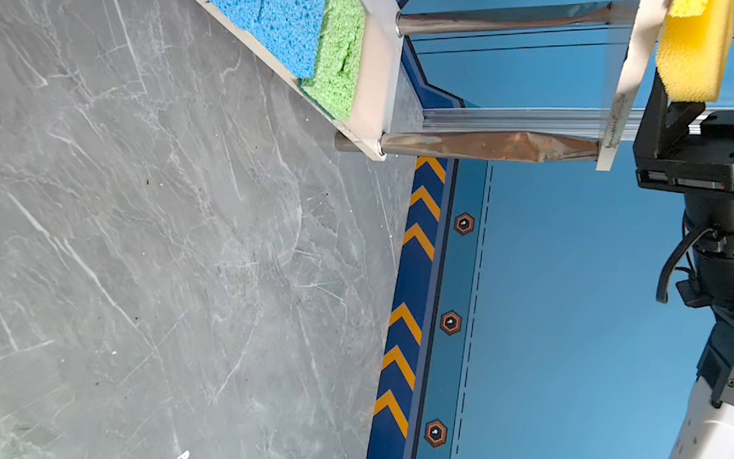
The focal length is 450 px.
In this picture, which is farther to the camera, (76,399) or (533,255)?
(533,255)

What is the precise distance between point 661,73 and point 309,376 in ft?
1.66

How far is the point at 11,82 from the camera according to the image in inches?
10.93

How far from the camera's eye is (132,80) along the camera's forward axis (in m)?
0.34

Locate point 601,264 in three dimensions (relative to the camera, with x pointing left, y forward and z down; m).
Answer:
(-0.450, 0.814, 0.063)

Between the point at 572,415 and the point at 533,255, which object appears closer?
the point at 572,415

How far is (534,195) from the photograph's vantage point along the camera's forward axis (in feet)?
2.96

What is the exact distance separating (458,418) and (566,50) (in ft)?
2.14

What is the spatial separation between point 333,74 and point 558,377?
655 mm

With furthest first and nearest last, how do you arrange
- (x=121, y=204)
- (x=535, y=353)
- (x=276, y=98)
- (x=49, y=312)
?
(x=535, y=353), (x=276, y=98), (x=121, y=204), (x=49, y=312)

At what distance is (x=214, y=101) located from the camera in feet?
1.37

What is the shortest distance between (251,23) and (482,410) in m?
0.73

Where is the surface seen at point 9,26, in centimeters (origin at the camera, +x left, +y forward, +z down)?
(19.9, 27.5, -10.7)

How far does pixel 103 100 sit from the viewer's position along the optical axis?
0.33 meters

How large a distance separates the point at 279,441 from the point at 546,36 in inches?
27.31

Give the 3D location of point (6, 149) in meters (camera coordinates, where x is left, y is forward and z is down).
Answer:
(0.203, 0.278, -0.042)

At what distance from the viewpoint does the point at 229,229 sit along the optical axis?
44.6cm

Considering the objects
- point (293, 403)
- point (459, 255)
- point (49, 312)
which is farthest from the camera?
point (459, 255)

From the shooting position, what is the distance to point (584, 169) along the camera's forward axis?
87.7cm

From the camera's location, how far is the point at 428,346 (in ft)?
2.93

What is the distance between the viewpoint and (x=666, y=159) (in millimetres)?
303

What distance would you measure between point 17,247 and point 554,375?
0.79 meters

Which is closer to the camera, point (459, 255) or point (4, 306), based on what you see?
point (4, 306)
